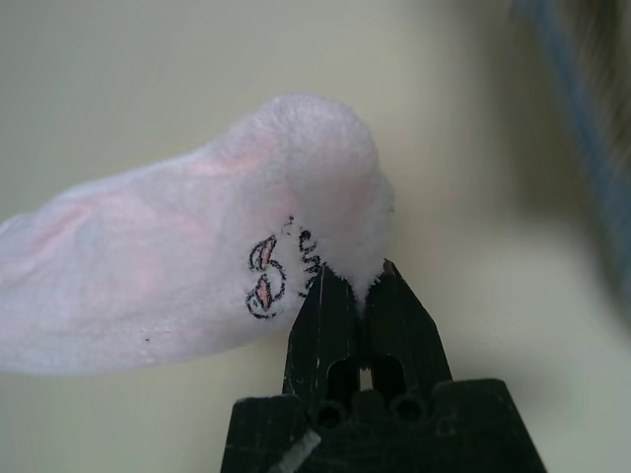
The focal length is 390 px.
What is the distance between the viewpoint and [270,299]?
6.60 inches

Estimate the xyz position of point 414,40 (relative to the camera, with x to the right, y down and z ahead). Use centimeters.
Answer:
(5.1, -9.6, 18.9)

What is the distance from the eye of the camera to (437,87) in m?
0.178

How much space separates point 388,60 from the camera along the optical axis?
0.193 meters

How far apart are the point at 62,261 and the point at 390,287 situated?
226 mm

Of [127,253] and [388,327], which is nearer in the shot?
[388,327]

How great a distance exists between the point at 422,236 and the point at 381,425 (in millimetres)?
110

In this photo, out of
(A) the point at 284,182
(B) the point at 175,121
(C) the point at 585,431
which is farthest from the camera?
(B) the point at 175,121

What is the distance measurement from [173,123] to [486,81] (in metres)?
0.197

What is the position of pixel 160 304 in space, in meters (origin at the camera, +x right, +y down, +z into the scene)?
(-0.079, 0.036, 0.205)

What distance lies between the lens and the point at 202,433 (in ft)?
0.647

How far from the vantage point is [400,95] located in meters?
0.186

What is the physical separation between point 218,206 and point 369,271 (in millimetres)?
109

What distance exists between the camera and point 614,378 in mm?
125

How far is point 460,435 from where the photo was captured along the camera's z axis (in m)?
0.062

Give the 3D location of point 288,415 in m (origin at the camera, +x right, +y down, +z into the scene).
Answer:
(-0.004, 0.032, 0.068)

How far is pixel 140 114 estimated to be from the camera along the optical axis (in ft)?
0.942

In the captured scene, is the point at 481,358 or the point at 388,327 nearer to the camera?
the point at 388,327

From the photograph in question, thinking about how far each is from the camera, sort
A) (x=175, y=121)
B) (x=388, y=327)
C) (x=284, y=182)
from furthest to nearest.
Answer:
(x=175, y=121) > (x=284, y=182) > (x=388, y=327)

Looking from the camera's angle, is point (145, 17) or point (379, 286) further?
point (145, 17)

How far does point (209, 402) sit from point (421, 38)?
8.28 inches

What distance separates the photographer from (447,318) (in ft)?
0.503

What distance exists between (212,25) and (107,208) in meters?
0.145
